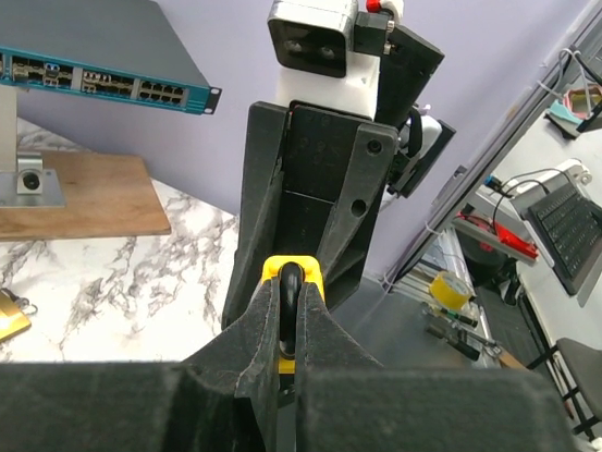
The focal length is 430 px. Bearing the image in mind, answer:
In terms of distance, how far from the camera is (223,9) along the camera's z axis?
29.17 inches

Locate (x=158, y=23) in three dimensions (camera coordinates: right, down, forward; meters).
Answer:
(-0.227, -0.323, 0.689)

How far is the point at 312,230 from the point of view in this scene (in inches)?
10.42

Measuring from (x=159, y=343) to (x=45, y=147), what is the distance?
48.0 centimetres

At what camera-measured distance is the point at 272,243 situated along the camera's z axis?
10.24 inches

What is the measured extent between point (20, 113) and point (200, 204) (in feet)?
1.333

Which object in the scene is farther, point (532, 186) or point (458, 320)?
point (458, 320)

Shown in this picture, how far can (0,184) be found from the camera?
27.49 inches

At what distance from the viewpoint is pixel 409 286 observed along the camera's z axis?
1.024 m

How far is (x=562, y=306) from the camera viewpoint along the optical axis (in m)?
2.662

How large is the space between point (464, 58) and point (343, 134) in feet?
1.980

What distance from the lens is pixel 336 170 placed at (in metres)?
0.246

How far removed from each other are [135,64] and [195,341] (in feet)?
1.324

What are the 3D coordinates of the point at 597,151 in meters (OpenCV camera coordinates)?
(2.076, -0.520, 2.926)

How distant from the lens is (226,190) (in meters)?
0.941

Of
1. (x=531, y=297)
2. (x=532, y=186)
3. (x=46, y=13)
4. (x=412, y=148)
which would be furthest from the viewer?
(x=531, y=297)

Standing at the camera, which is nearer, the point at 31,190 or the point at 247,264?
the point at 247,264

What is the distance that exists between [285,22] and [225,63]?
0.632m

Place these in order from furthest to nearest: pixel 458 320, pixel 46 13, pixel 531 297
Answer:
pixel 531 297
pixel 458 320
pixel 46 13

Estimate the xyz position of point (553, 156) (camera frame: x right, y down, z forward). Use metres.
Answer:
(2.022, -0.558, 3.355)

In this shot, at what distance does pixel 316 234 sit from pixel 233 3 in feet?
2.025

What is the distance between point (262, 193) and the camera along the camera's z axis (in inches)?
9.12

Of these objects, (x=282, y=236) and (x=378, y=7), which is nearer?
(x=378, y=7)
